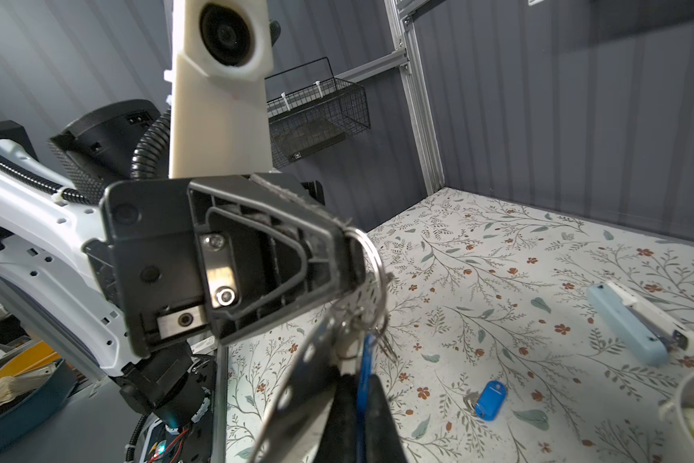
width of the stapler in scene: 6cm
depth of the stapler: 29cm
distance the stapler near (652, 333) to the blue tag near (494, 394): 18cm
